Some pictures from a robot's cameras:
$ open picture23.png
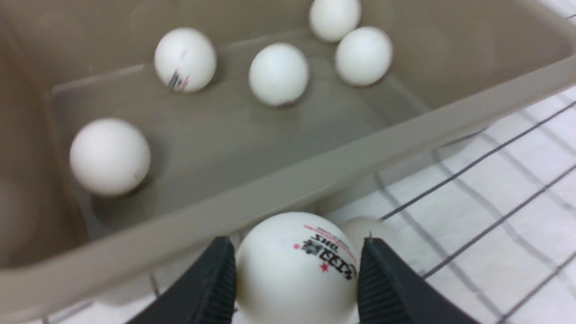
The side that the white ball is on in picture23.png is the left.
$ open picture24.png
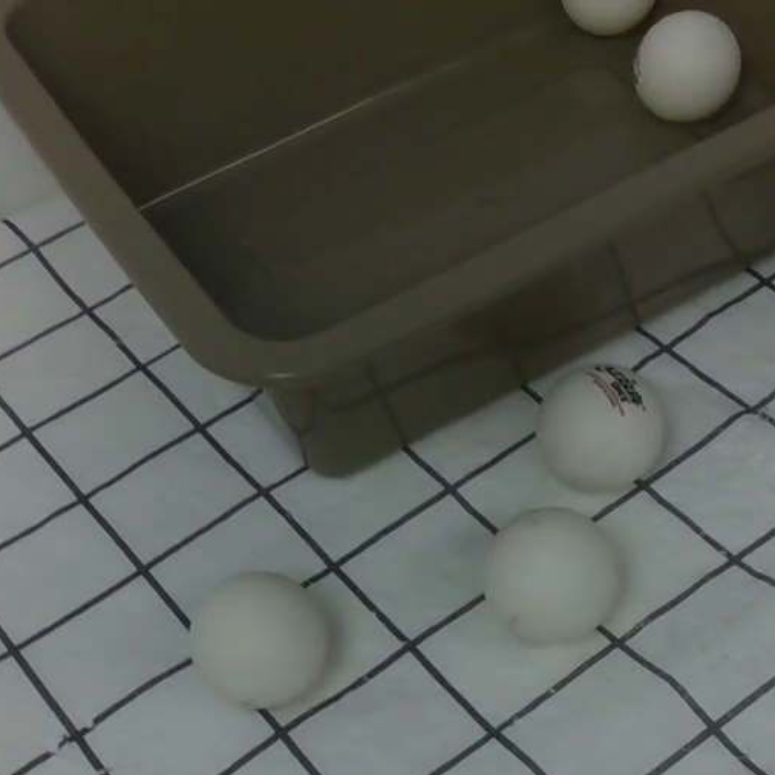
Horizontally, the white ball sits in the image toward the right.
